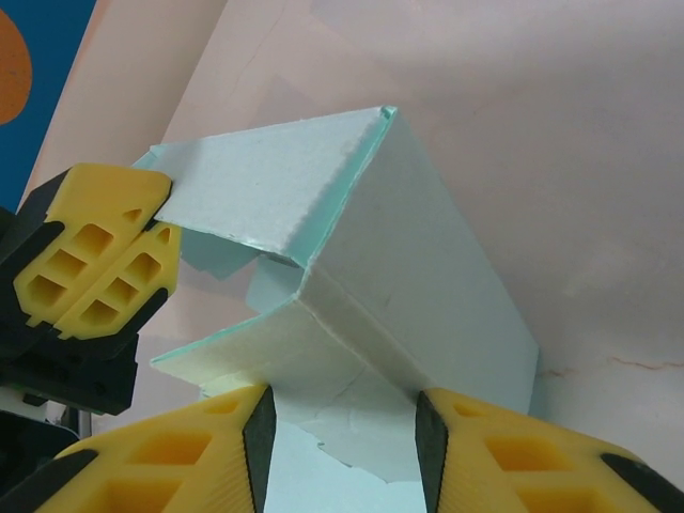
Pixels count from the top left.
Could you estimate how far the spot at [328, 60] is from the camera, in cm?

30.3 centimeters.

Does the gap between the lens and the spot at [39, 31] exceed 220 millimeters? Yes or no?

Yes.

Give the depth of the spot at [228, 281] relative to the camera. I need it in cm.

32.2 centimeters.

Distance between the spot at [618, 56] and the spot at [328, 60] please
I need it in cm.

20.2 centimeters.

